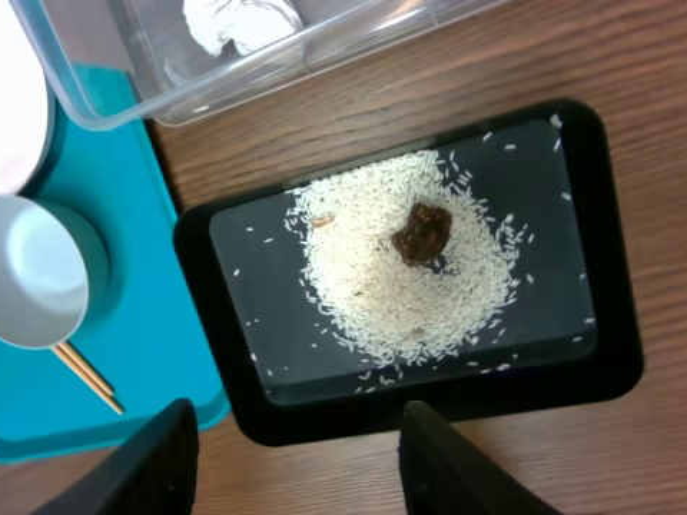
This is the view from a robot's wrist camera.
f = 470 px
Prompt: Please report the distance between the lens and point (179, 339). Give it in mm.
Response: around 371 millimeters

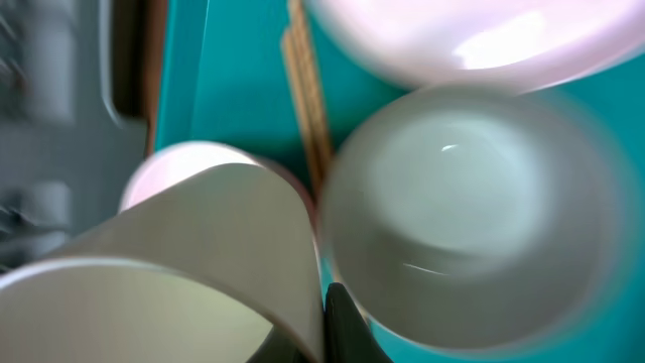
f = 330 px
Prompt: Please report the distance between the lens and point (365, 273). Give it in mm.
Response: around 166 millimeters

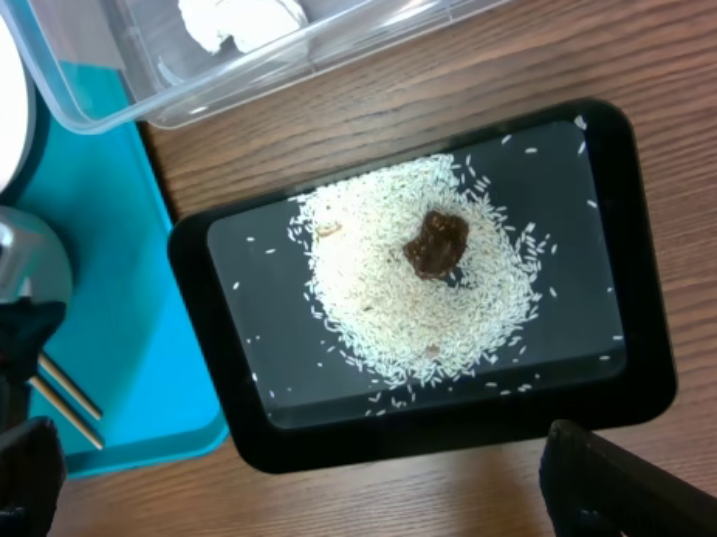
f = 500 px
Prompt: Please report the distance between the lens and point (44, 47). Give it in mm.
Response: around 229 millimeters

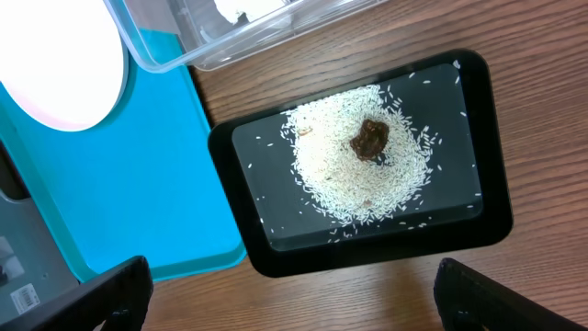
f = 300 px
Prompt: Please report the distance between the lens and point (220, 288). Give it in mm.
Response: around 415 millimeters

